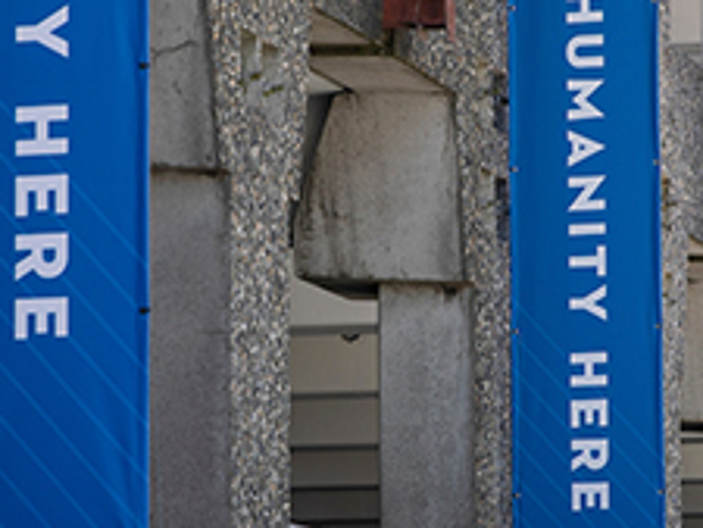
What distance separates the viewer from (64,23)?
645 cm

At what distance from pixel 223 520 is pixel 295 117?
1.56 metres

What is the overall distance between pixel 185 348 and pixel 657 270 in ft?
8.86

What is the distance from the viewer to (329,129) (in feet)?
36.0

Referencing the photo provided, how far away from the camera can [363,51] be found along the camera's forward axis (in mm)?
10249

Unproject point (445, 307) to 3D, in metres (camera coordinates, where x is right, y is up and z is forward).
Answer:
(0.38, -0.18, 10.84)

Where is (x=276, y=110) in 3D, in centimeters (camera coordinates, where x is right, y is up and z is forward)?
(-25, 52, 912)

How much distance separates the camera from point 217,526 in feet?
27.8

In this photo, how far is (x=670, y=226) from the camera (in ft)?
43.9

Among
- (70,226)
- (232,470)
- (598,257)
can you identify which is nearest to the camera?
(70,226)

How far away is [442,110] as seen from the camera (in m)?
10.9

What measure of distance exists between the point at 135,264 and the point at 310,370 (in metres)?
10.3

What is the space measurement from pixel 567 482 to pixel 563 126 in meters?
1.42

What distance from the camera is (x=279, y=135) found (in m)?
9.16

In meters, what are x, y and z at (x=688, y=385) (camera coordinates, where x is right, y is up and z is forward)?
(1.91, -0.69, 15.27)

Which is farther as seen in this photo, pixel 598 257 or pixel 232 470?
pixel 598 257

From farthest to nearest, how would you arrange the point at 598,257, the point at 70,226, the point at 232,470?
the point at 598,257 > the point at 232,470 > the point at 70,226

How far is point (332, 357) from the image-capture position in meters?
16.6

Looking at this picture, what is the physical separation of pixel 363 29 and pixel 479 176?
1.17 meters

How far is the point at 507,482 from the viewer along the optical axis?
36.2ft

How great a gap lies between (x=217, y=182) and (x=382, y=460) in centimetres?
247

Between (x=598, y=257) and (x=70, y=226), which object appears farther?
(x=598, y=257)
